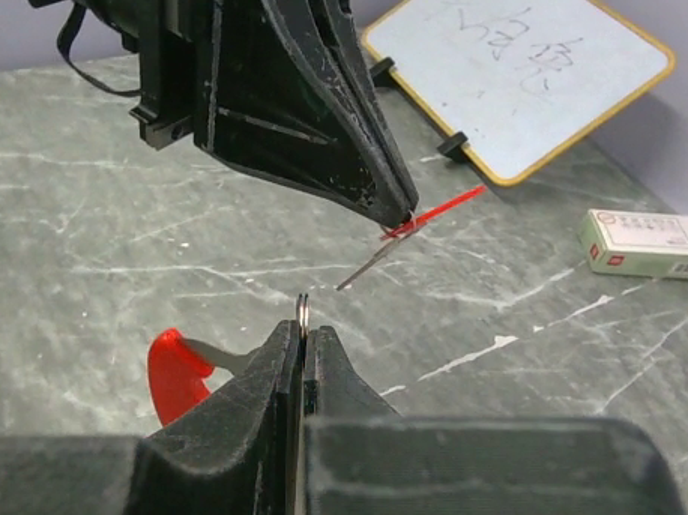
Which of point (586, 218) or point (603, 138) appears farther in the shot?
point (603, 138)

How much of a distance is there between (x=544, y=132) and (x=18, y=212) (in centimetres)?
49.7

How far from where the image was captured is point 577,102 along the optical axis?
59.3cm

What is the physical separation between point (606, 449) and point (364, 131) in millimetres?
187

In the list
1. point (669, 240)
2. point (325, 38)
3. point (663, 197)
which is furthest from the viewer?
point (663, 197)

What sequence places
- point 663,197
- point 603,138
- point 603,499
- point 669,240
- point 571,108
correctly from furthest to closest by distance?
point 603,138 > point 663,197 > point 571,108 > point 669,240 > point 603,499

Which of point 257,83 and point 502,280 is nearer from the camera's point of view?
point 257,83

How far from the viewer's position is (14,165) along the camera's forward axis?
0.540 m

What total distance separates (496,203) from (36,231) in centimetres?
43.2

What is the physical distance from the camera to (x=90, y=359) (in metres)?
0.420

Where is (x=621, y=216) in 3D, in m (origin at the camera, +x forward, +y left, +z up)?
(0.567, -0.264, 0.039)

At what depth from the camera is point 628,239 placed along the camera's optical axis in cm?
54.6

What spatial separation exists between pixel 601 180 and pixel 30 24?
650mm

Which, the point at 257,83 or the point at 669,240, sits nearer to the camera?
the point at 257,83

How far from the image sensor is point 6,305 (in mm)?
439

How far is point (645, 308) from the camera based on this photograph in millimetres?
540

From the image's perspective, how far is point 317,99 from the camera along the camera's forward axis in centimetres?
20.9

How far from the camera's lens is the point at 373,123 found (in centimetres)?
21.4

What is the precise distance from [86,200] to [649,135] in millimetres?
603

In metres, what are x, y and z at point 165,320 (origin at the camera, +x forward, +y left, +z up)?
(0.452, 0.137, -0.049)

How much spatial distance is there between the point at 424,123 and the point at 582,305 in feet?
0.903

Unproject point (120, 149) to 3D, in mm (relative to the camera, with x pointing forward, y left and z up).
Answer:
(577, 220, 106)

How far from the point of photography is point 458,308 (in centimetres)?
50.6
